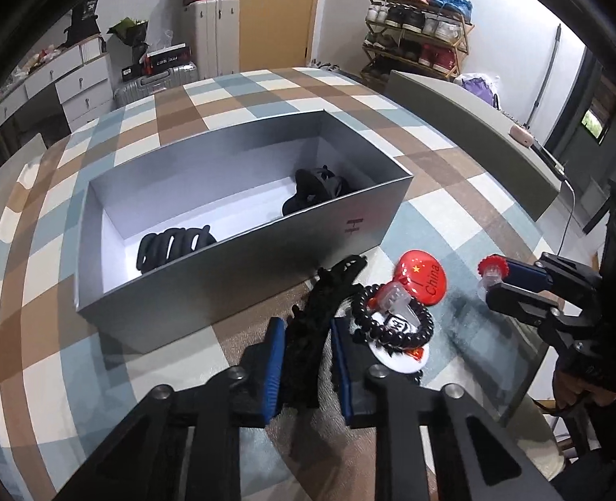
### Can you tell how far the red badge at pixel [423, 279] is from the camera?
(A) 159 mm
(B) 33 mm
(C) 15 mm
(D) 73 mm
A

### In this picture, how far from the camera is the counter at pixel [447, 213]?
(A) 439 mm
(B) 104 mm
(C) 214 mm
C

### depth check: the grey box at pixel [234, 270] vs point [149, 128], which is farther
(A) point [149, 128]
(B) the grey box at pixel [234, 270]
A

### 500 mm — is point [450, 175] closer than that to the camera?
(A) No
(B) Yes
B

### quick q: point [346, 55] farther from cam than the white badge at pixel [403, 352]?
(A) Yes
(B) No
A

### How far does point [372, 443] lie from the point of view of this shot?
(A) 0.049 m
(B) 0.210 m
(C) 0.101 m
C

